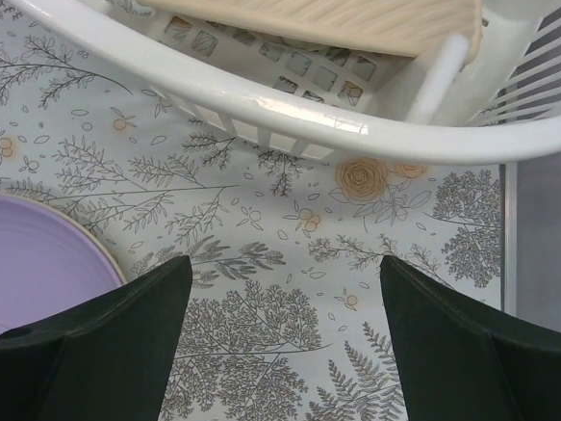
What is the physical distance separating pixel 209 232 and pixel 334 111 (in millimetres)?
174

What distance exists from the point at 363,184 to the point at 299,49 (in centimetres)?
11.1

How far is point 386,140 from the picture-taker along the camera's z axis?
0.118 metres

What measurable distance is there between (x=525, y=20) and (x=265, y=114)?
0.892 ft

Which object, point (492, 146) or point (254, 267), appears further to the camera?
point (254, 267)

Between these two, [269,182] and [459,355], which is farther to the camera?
[269,182]

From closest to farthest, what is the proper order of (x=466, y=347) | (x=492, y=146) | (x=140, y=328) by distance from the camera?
(x=466, y=347) < (x=140, y=328) < (x=492, y=146)

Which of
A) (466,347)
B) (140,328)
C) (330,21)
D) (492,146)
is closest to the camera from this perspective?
(466,347)

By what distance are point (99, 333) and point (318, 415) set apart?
237 millimetres

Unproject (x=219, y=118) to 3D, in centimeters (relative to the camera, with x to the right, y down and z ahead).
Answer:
(-3.7, -5.6, 23.3)

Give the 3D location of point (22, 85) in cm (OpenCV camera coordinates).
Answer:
(-18.1, -8.8, 26.8)

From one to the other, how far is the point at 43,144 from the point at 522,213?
38.3cm

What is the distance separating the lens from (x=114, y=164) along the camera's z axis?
0.269 meters

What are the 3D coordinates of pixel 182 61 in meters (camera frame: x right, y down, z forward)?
(-0.029, -0.045, 0.114)

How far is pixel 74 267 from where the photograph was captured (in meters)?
0.244

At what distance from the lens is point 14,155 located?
10.40 inches

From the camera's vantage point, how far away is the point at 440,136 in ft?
0.391

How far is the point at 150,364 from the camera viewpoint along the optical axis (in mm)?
106

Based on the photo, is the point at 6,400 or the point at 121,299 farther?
the point at 121,299

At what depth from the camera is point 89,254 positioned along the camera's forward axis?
0.772 feet

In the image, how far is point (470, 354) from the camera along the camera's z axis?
76mm

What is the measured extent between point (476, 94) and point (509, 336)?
0.252m

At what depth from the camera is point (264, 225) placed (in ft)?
0.903
